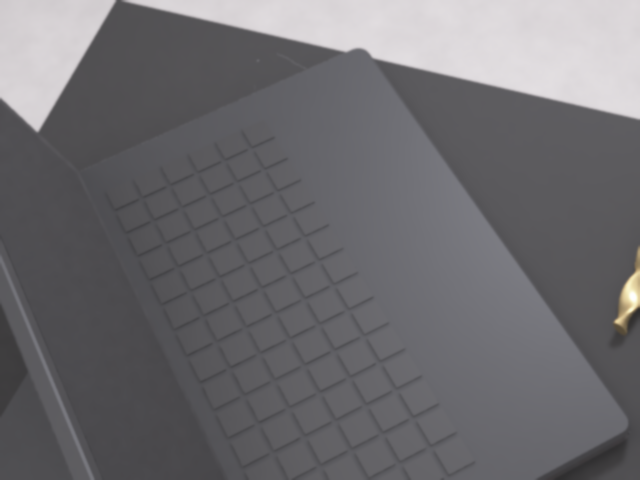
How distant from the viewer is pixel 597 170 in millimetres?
709

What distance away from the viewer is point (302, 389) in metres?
0.63

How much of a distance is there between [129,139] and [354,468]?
0.917 feet

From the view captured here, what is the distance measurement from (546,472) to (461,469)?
0.146 feet

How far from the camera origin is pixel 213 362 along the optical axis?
0.65 m

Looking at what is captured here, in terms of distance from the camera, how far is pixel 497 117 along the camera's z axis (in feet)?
2.42

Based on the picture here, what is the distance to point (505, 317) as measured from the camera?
0.65 meters

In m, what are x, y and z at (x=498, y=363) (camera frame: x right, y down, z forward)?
(0.100, 0.069, 0.631)

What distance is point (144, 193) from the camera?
0.71m

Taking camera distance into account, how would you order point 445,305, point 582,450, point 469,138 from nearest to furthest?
point 582,450 < point 445,305 < point 469,138

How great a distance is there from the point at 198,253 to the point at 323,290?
8.1 cm

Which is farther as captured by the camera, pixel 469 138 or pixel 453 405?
pixel 469 138

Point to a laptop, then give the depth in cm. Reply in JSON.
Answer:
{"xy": [286, 302], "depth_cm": 66.1}

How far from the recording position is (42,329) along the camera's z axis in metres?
0.47

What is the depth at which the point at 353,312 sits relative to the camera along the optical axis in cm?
65.4

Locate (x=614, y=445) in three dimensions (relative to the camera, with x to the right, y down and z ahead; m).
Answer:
(0.159, 0.111, 0.611)

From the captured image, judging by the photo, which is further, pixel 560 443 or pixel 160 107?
pixel 160 107

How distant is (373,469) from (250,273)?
0.468 ft
